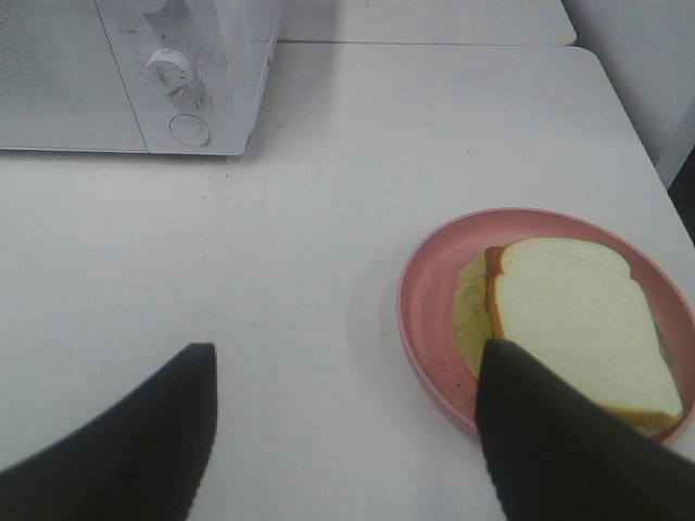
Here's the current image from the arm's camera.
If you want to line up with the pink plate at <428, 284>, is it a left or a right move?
The answer is right.
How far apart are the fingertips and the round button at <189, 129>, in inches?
16.8 inches.
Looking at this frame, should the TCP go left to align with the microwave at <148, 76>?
yep
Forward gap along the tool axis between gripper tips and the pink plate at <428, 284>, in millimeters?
About 281 millimeters.
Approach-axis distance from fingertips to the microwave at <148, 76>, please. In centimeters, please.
Approximately 36.3 centimeters.
